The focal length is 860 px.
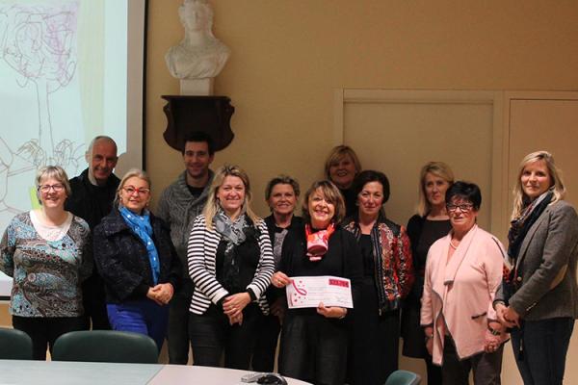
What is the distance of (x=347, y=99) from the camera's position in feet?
18.2

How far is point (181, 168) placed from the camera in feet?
18.3

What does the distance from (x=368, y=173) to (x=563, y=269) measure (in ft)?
4.06

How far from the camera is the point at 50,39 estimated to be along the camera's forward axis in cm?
559

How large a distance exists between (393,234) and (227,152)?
1393mm

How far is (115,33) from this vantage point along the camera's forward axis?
219 inches

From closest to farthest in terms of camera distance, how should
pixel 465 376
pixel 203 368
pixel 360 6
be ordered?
pixel 203 368 < pixel 465 376 < pixel 360 6

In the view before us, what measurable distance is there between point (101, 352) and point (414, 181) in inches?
99.2

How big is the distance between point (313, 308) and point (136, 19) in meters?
2.31

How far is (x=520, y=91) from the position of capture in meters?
5.47

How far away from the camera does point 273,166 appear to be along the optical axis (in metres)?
5.59

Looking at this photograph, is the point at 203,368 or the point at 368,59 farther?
the point at 368,59

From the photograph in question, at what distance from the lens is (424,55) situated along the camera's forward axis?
5.50 metres

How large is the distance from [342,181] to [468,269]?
118 cm

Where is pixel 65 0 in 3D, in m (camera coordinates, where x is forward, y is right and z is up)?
(5.60, -1.46, 1.25)

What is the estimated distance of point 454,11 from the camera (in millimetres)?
5480

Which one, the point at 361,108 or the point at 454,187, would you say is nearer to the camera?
the point at 454,187

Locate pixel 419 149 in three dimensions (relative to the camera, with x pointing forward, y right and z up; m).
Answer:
(5.57, 0.84, 0.28)

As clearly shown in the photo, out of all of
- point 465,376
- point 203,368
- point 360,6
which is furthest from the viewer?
point 360,6

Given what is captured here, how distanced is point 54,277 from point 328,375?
5.05 feet

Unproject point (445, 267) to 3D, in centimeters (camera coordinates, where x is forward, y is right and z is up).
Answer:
(441, 80, -38)

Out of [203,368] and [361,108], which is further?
[361,108]

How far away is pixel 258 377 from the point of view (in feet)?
10.9
